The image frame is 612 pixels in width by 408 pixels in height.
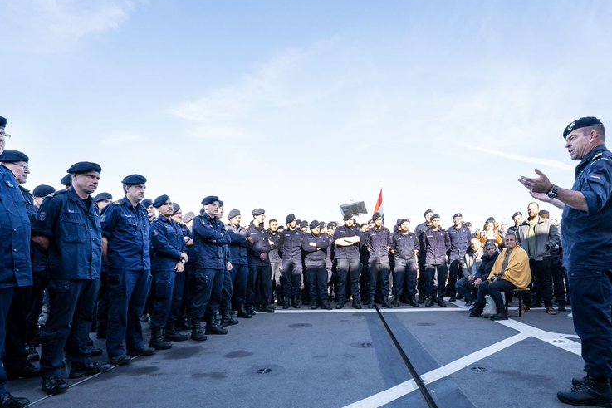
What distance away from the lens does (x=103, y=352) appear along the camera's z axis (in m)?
4.90

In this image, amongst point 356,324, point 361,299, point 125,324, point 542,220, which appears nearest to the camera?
point 125,324

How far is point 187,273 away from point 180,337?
1.10 meters

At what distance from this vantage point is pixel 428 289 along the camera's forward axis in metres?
9.17

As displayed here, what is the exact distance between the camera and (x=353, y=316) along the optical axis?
7.39 m

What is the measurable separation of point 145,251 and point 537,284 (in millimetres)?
7298

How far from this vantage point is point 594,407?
253cm

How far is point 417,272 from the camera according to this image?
9.41 m

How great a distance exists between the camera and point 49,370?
3522 mm

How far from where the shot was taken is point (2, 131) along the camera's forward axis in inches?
124

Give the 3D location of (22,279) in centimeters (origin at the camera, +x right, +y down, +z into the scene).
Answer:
(-206, 59, 309)

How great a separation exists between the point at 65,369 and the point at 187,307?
222cm

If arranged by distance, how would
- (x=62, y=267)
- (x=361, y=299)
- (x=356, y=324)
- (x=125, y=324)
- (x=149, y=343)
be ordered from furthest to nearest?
(x=361, y=299) → (x=356, y=324) → (x=149, y=343) → (x=125, y=324) → (x=62, y=267)

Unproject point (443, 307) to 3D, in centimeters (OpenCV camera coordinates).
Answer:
(301, 231, 833)

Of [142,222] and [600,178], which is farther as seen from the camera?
[142,222]

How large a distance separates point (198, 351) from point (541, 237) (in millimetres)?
6648

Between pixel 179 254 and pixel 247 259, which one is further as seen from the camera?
pixel 247 259

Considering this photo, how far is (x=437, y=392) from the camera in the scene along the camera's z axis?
2.87 meters

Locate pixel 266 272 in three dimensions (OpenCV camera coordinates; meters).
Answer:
(-0.84, 1.61, 9.06)

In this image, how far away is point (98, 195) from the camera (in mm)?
6755

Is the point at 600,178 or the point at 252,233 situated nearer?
the point at 600,178

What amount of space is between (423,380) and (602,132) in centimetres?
242

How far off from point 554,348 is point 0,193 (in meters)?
5.39
